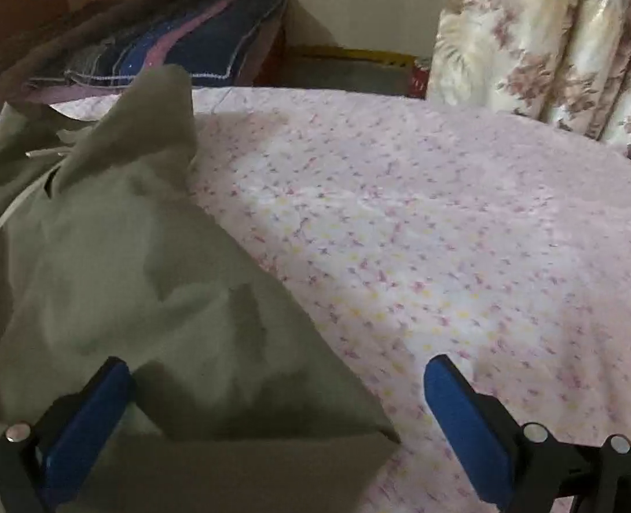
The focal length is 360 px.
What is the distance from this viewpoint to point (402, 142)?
0.878 ft

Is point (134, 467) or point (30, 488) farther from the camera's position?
point (134, 467)

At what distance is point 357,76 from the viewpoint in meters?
2.03

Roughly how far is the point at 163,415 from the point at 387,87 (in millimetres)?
2197

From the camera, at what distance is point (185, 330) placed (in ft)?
0.37

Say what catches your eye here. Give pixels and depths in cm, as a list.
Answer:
- pink flowery sheet [478,249]: 19.8 cm

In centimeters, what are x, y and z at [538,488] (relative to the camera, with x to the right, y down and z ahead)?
(4.6, 4.6, 4.9)

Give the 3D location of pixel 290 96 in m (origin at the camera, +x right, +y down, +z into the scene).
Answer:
(-0.021, -0.150, 0.312)

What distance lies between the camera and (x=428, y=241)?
20.2 centimetres

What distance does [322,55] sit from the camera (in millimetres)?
2195

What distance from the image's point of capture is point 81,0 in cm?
214.2

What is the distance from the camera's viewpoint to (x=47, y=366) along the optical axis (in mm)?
119

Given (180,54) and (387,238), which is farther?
(180,54)

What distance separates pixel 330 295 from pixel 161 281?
0.275 feet

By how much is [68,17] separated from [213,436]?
10.283ft

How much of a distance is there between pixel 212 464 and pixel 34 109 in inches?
12.58

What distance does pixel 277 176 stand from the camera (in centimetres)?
23.3

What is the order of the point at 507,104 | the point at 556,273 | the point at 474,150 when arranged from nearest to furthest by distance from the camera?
the point at 556,273 → the point at 474,150 → the point at 507,104
